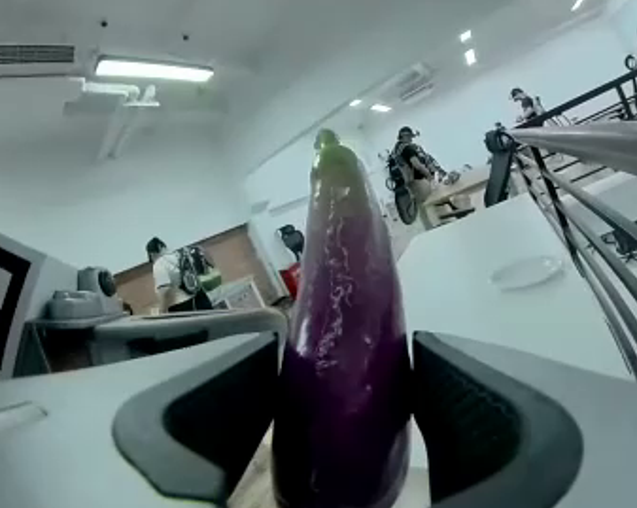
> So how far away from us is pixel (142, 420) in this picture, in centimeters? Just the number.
7.3
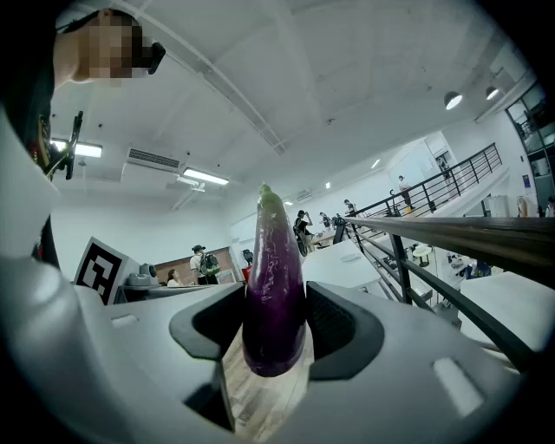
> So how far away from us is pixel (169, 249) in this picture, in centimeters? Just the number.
264.5
